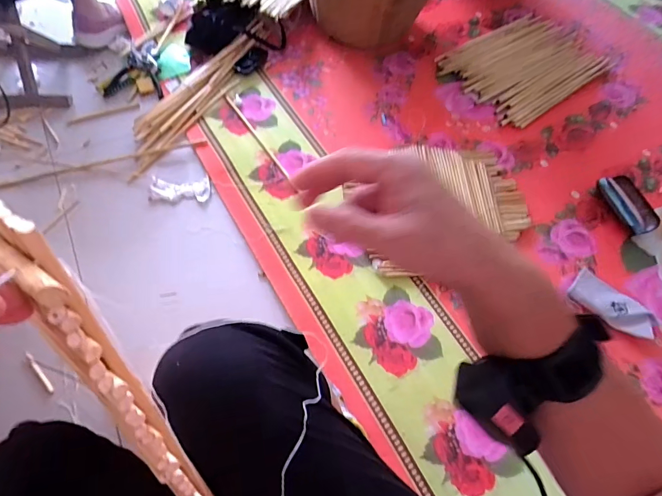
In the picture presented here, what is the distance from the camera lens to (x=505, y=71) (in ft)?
3.67

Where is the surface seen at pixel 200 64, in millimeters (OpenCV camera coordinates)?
(-357, -501, 1107)

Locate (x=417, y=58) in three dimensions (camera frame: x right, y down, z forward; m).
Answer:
(0.248, -0.545, 1.150)

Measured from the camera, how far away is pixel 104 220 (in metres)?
0.88

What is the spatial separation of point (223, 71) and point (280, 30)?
0.21 meters

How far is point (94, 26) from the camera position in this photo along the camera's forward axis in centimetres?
108.8

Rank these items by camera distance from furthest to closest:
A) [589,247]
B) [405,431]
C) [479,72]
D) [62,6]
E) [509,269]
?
[62,6] > [479,72] > [589,247] > [405,431] > [509,269]

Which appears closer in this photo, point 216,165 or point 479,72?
point 216,165

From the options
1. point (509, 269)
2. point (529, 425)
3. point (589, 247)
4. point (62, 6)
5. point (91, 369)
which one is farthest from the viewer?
point (62, 6)

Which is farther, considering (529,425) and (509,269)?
(529,425)

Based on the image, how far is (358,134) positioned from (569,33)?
2.552ft

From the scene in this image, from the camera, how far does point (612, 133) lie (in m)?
1.00

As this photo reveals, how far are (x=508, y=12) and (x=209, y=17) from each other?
917 millimetres

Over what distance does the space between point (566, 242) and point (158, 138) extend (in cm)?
96.3

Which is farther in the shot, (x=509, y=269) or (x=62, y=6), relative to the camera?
(x=62, y=6)

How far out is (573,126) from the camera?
40.02 inches

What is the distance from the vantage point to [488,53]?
115.6 centimetres

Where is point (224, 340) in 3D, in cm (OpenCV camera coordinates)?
(-9.2, 8.0, 35.5)

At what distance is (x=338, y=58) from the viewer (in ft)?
3.78

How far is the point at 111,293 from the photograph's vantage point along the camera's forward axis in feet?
2.66

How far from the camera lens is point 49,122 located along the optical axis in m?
0.99

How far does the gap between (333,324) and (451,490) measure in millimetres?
339

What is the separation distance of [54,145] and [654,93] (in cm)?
153.0
